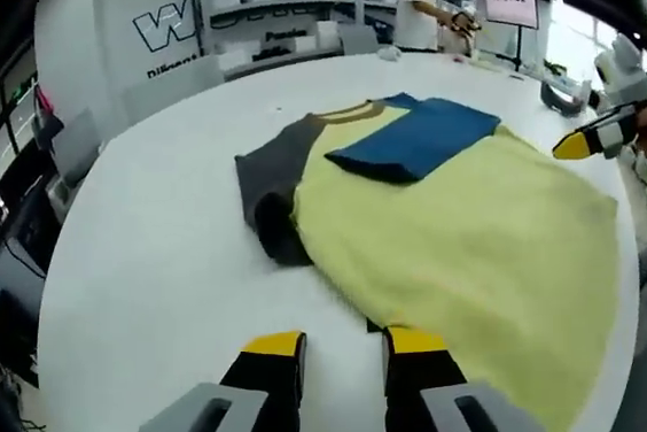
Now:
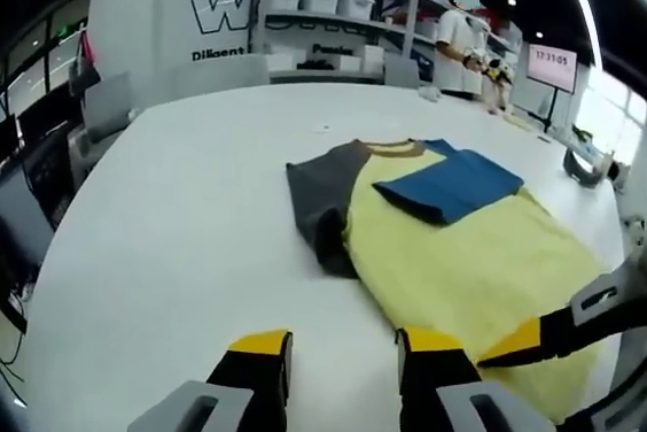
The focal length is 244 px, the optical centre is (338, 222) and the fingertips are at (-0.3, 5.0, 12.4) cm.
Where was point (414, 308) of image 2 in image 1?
[384, 282]
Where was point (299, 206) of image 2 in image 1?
[248, 197]
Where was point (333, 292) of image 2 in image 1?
[289, 284]
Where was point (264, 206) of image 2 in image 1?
[216, 206]
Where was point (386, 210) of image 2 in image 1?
[341, 180]
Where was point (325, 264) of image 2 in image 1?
[276, 255]
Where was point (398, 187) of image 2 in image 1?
[354, 153]
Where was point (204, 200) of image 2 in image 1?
[163, 215]
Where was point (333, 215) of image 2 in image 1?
[272, 199]
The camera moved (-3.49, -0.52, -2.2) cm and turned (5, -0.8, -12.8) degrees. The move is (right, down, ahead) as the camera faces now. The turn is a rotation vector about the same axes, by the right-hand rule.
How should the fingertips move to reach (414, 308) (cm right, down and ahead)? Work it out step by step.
Same point in image 1: (384, 282)
Lens distortion: too large to triangulate
Estimated depth ~ 15.8 cm
Right of the camera ~ 5.4 cm
Down from the camera ~ 6.0 cm
Offset = (right, down, depth) - fingertips = (5.4, 6.0, 15.8) - (-0.3, 5.0, 12.4) = (5.7, 1.0, 3.4) cm
Between the fingers? no
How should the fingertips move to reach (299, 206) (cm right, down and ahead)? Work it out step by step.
Same point in image 1: (248, 197)
Lens distortion: too large to triangulate
Estimated depth ~ 22.9 cm
Right of the camera = (x - centre x) * depth / focal length = (299 - 338) * 22.9 / 244 = -3.7 cm
Down from the camera = (y - centre y) * depth / focal length = (206 - 222) * 22.9 / 244 = -1.5 cm
Offset = (right, down, depth) - fingertips = (-3.7, -1.5, 22.9) - (-0.3, 5.0, 12.4) = (-3.4, -6.5, 10.5) cm
Between the fingers? no
